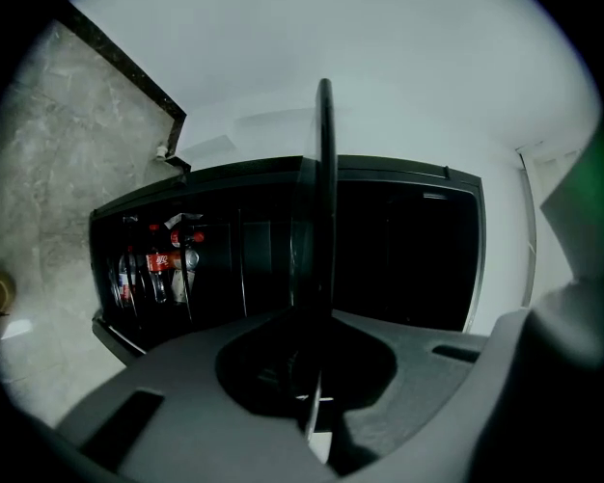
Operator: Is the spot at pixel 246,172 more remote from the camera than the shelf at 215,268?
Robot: no
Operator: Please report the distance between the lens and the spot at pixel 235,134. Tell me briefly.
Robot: Around 0.552 metres.
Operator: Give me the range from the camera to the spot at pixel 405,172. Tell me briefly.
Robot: Roughly 0.157 metres from the viewpoint.
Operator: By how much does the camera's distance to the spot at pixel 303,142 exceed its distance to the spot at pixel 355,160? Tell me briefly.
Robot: Depth difference is 0.382 metres.
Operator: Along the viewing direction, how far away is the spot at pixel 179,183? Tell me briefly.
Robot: About 0.170 metres from the camera.
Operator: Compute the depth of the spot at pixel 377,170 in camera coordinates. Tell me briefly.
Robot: 0.160 metres.
